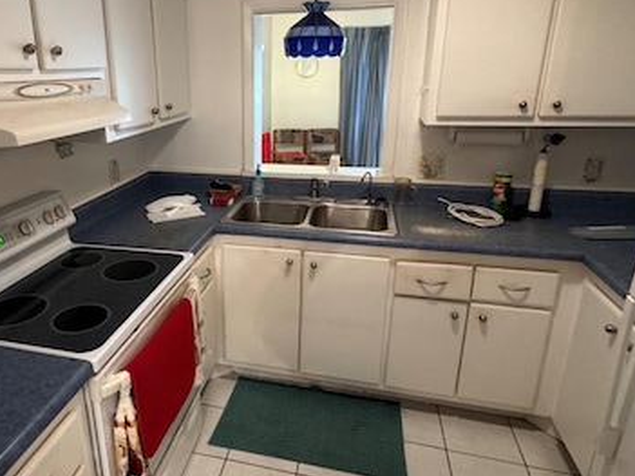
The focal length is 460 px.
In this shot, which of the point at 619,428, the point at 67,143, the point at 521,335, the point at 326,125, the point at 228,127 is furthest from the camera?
the point at 326,125

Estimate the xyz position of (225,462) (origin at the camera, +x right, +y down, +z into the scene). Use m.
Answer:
(-0.41, 0.95, 1.94)

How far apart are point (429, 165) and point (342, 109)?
2.63 metres

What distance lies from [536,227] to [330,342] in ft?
3.42

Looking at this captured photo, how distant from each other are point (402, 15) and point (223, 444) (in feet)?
7.18

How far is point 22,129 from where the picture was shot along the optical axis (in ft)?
3.29

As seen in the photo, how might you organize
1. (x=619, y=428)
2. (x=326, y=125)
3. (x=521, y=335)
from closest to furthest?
(x=619, y=428) < (x=521, y=335) < (x=326, y=125)

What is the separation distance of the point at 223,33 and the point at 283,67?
8.03 feet

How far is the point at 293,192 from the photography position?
102 inches

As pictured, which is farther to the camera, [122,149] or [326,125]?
[326,125]

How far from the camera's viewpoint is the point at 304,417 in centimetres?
225

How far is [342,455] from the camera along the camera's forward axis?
6.80ft

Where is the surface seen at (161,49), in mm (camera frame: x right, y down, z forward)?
(-737, -888, 2014)

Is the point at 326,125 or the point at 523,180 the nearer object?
the point at 523,180

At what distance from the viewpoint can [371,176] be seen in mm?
2581

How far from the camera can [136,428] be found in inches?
48.7

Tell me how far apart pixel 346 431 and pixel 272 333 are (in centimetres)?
54

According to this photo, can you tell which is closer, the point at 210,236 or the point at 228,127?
the point at 210,236

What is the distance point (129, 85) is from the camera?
1721 mm

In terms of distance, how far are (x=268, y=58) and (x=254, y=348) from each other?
3.25 meters

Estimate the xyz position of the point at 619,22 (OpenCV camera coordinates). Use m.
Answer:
(1.12, -0.84, 2.02)

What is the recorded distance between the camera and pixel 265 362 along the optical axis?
2350mm

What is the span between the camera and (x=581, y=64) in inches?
81.4
